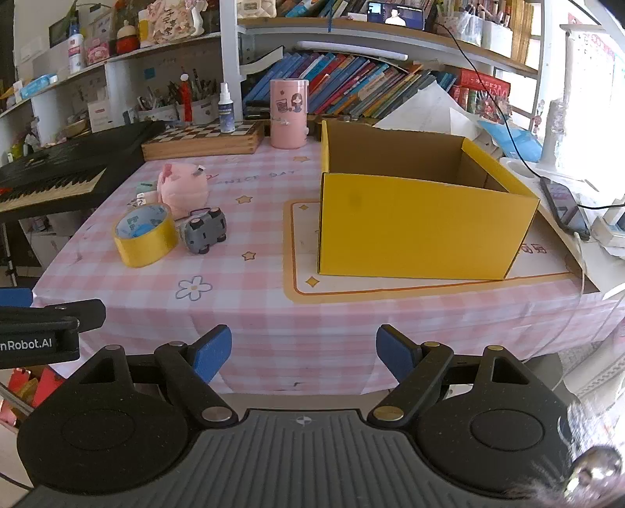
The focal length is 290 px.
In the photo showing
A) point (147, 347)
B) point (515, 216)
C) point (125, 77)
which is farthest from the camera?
point (125, 77)

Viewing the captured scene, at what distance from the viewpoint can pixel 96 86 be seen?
2.585 feet

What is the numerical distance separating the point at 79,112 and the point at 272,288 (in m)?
1.17

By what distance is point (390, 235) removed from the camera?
26.9cm

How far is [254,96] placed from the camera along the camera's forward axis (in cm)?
71.8

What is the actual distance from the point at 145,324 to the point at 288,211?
9.59 inches

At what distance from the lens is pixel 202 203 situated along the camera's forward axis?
39.7 centimetres

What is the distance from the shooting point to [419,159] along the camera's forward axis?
41.4cm

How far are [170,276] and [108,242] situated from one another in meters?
0.15

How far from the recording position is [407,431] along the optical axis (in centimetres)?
4.9

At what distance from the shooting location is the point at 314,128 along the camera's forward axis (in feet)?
2.22

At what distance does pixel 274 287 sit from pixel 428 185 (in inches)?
6.99

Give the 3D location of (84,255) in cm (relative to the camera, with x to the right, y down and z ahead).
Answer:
(-30.9, -0.6, 33.3)

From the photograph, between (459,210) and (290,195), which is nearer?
(459,210)

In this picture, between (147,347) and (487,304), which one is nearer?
(487,304)

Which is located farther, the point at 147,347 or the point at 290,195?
the point at 290,195

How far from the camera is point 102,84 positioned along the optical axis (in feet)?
2.58

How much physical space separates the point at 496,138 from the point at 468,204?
499 mm

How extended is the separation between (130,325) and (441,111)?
82.7 centimetres

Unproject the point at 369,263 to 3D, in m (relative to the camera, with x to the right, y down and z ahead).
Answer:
(0.069, 0.004, 0.292)

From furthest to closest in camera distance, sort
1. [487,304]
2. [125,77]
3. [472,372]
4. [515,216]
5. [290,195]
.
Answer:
[125,77] > [290,195] > [487,304] > [515,216] > [472,372]

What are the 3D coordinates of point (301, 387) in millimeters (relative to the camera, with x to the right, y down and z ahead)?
(1, 170, 363)

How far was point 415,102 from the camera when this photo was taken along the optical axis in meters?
0.66
